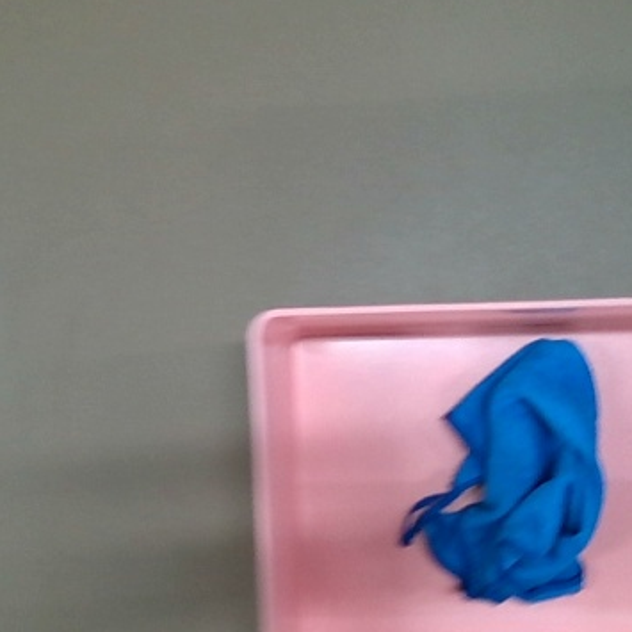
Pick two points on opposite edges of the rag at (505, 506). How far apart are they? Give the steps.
Real span ≈ 17.0 cm
Edge pixels: (482, 599), (548, 341)
Apparent span = √((548 − 482)² + (599 − 341)²) = 266 px
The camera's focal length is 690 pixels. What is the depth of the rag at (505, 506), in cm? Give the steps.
Depth = focal length × real span / apparent span = 690 × 17.0 / 266 = 44.1 cm
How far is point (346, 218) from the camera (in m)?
0.45
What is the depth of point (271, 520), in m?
0.39
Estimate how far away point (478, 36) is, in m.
0.43
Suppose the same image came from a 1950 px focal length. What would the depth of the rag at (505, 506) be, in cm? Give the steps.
Depth = focal length × real span / apparent span = 1950 × 17.0 / 266 = 124.6 cm
